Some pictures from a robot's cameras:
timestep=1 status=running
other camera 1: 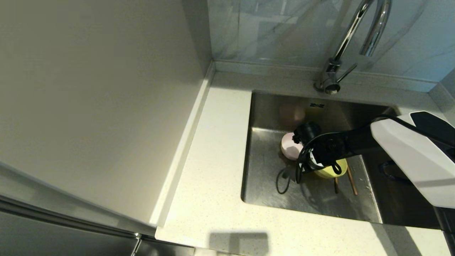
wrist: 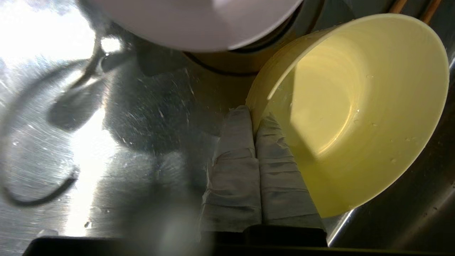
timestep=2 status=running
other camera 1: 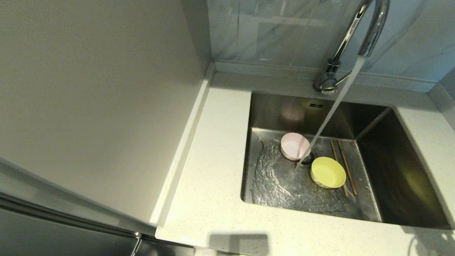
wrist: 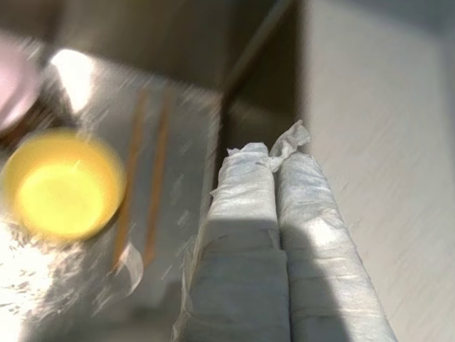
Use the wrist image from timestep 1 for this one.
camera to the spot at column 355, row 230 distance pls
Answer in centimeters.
around 29.4 centimetres
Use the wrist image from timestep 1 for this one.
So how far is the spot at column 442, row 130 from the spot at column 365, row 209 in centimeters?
around 12.2 centimetres
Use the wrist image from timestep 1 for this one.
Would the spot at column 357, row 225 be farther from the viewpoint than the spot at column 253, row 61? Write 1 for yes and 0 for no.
1
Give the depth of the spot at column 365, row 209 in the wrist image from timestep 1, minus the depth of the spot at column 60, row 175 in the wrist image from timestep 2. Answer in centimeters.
-24.7 centimetres
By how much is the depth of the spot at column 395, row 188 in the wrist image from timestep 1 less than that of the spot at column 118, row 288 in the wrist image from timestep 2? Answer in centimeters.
23.3 centimetres
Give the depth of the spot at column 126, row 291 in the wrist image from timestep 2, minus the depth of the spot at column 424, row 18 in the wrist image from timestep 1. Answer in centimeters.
30.9 centimetres
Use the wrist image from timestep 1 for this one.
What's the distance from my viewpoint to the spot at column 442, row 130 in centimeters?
around 24.0 centimetres
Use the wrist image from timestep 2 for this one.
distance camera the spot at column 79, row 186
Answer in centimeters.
around 53.4 centimetres
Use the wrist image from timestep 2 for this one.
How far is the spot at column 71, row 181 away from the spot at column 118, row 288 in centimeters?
around 13.7 centimetres
